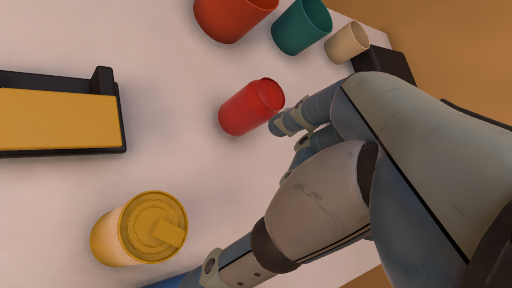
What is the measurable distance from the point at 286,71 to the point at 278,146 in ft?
0.50

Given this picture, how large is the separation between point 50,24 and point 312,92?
1.347 ft

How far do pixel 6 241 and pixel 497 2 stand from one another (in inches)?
38.71

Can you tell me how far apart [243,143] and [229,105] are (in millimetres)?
68

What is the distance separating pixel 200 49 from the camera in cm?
43.7

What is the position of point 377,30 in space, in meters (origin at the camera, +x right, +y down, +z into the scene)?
(0.347, -0.324, 0.884)

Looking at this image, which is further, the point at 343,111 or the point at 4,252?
the point at 4,252

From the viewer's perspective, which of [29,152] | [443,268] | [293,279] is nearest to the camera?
[443,268]

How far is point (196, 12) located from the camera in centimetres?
44.3

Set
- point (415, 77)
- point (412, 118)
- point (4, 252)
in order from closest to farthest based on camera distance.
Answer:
point (412, 118)
point (4, 252)
point (415, 77)

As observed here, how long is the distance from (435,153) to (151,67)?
0.37 metres

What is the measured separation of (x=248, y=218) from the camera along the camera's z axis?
395 millimetres

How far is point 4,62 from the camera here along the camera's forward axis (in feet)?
0.93

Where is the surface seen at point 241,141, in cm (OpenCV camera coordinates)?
(-2.0, -0.3, 43.0)

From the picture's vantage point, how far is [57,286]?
25.5cm

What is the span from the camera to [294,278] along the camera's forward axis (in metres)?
0.41

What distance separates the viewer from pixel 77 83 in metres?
0.31

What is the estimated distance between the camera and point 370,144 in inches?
3.30

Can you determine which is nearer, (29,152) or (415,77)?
(29,152)

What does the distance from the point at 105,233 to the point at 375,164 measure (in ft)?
0.76

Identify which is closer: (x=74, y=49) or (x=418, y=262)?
(x=418, y=262)

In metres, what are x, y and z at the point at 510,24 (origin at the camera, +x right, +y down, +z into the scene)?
(0.578, -0.272, 0.702)

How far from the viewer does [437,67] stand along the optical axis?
0.82 metres
